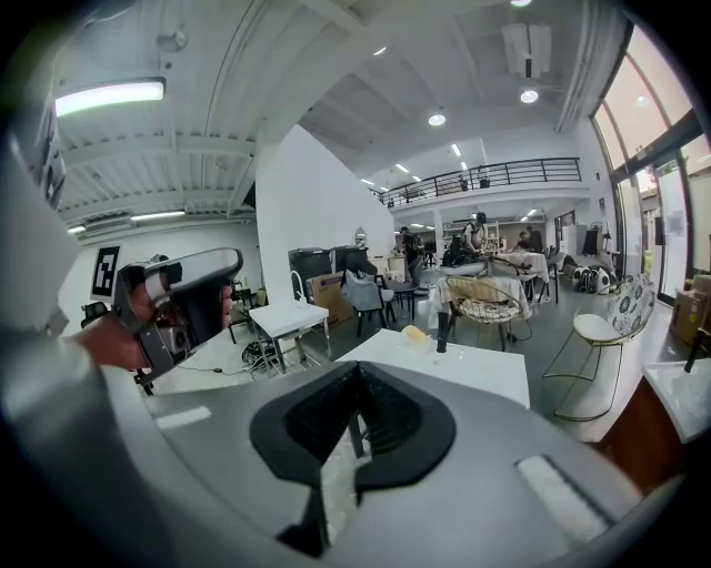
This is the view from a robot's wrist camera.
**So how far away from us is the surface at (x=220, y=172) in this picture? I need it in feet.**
6.5 feet.

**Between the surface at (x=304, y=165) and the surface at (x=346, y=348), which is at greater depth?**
The surface at (x=304, y=165).

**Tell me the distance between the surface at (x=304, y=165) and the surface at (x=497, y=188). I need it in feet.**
17.1 feet.

